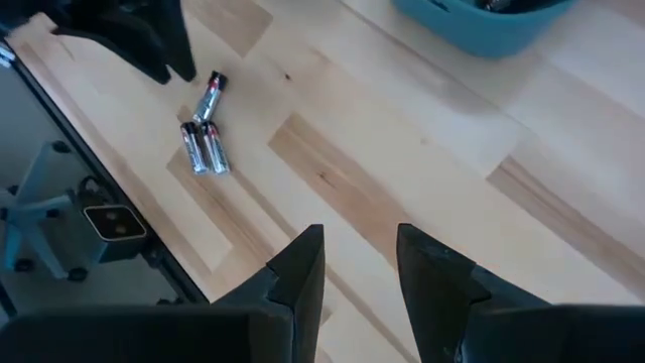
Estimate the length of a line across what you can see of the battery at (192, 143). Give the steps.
Physical size ≈ 5.0 cm
Edge pixels: (188, 122), (200, 173)
Apparent size = sqrt((200 - 188)^2 + (173 - 122)^2) = 52 px
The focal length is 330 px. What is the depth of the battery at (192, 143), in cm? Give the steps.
Distance from the camera = focal length * physical size / apparent size = 330 * 5.0 / 52 = 31.7 cm
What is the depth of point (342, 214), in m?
0.261
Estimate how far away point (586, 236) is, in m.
0.206
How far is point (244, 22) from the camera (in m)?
0.306
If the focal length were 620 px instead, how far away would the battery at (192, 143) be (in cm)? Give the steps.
Distance from the camera = focal length * physical size / apparent size = 620 * 5.0 / 52 = 59.6 cm
